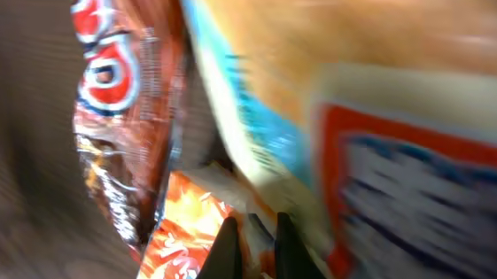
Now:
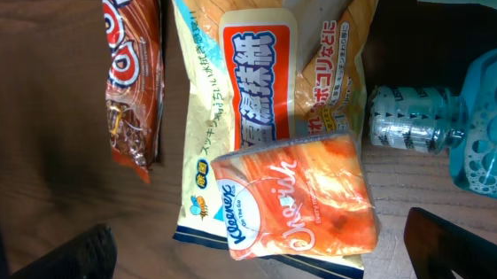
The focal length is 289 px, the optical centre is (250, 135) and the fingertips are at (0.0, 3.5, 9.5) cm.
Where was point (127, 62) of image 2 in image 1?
[115, 73]
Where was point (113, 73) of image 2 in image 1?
[88, 89]
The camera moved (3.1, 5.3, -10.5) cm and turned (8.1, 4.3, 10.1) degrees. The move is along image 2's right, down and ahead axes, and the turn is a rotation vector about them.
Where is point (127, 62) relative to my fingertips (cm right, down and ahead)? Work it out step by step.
In image 1: (115, 73)
Lens distortion: small
With the camera's turn undone = (115, 73) rotated by (-8.1, -4.3, -10.1) degrees = (84, 140)
Disparity in y = 140 - 62 = 78 px
Pixels from centre = 140 - 135 = 5 px
Depth = (focal length * move down - pixels from centre * move ahead) / disparity = (289 * 5.3 - 5 * (-10.5)) / 78 = (1531.7 - (-52.5)) / 78 = 1584.2 / 78 = 20.3 cm
Right of the camera ~ -8.8 cm
Down from the camera ~ -5.2 cm
From the fingertips = (right, down, depth) - fingertips = (-8.8, -5.2, 20.3) - (0.0, 3.5, 9.5) = (-8.8, -8.7, 10.8) cm
Between the fingers? no
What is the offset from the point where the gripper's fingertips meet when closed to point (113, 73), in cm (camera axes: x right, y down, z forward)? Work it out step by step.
In image 1: (88, 89)
Lens distortion: small
With the camera's turn undone = (88, 89) rotated by (-8.1, -4.3, -10.1) degrees = (57, 161)
Disparity in y = 161 - 73 = 88 px
Pixels from centre = 161 - 135 = 26 px
Depth = (focal length * move down - pixels from centre * move ahead) / disparity = (289 * 5.3 - 26 * (-10.5)) / 88 = (1531.7 - (-273)) / 88 = 1804.7 / 88 = 20.5 cm
Right of the camera = (x - centre x) * depth / focal length = (113 - 250) * 20.5 / 289 = -9.7 cm
Down from the camera = (y - centre y) * depth / focal length = (73 - 135) * 20.5 / 289 = -4.4 cm
From the fingertips = (right, down, depth) - fingertips = (-9.7, -4.4, 20.5) - (0.0, 3.5, 9.5) = (-9.7, -7.9, 11.0) cm
Between the fingers? no
